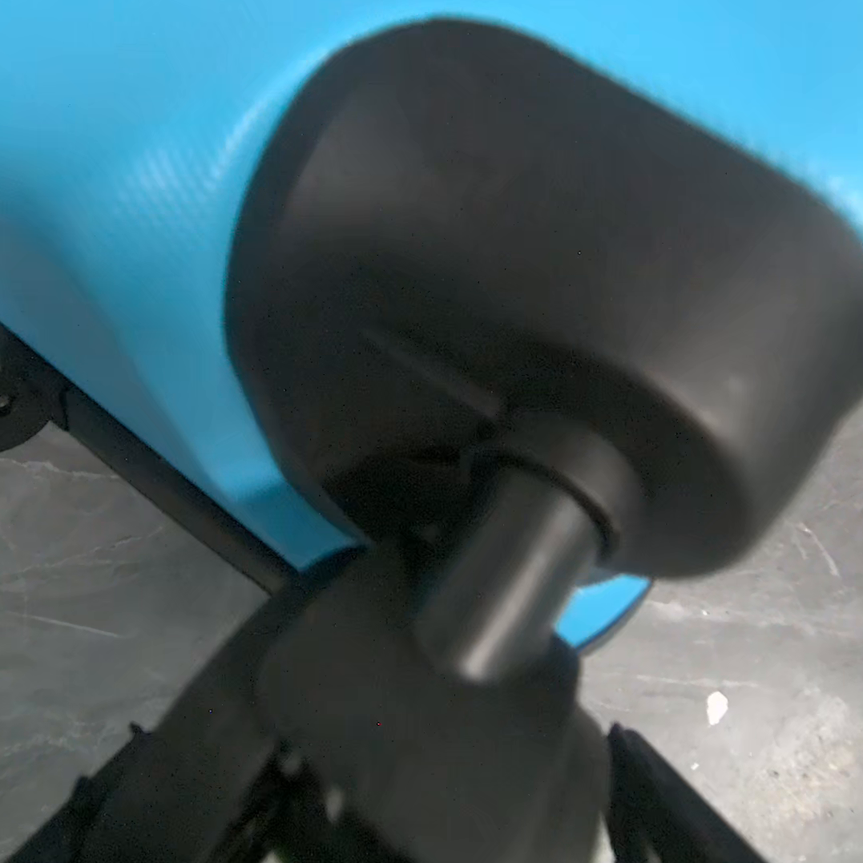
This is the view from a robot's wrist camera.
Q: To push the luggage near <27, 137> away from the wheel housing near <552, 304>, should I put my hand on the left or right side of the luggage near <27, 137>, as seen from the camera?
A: Right
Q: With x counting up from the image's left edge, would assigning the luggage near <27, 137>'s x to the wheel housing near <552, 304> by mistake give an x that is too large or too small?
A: Too small
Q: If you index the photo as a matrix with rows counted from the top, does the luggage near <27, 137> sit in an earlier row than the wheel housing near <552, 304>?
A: Yes
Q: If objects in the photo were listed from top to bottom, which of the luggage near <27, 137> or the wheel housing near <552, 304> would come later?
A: The wheel housing
